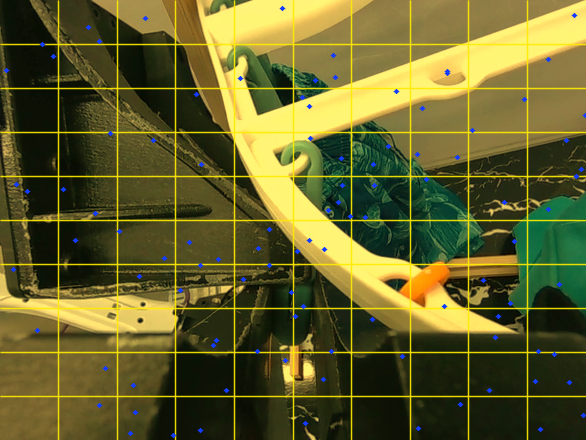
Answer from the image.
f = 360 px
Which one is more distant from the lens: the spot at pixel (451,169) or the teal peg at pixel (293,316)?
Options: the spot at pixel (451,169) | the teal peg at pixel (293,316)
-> the spot at pixel (451,169)
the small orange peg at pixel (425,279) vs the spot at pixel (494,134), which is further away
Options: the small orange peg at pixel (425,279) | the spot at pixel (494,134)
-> the spot at pixel (494,134)
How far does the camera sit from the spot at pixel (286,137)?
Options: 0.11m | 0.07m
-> 0.11m
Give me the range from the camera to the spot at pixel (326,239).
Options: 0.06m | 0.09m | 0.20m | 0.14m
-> 0.09m
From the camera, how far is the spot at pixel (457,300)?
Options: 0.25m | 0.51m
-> 0.51m
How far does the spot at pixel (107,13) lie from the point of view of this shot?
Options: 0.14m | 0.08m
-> 0.14m
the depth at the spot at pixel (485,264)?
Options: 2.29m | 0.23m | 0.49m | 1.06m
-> 0.49m
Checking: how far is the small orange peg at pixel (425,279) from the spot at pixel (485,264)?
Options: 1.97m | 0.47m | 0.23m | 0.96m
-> 0.47m
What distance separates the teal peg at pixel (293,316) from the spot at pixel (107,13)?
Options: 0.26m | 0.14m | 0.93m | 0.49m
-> 0.14m
